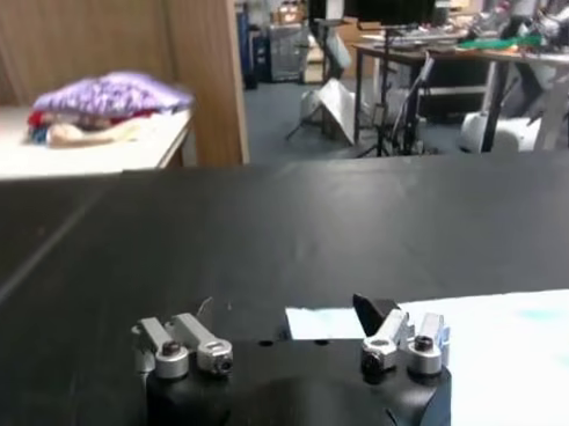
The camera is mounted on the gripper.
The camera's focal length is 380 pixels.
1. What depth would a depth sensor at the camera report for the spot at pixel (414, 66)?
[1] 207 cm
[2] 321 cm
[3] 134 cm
1
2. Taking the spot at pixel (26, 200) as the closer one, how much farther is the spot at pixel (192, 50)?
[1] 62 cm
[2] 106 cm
1
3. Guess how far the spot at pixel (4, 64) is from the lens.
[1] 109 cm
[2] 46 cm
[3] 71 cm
1
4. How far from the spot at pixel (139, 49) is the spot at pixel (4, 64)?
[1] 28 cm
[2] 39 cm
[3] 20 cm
2
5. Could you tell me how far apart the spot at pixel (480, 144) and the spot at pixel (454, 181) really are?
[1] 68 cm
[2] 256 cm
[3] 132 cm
2
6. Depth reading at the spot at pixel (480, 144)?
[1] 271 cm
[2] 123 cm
1
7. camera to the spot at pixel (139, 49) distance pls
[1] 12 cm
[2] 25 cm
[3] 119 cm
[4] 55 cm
3
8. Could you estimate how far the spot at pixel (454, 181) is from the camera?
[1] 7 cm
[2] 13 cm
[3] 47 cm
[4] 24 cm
3
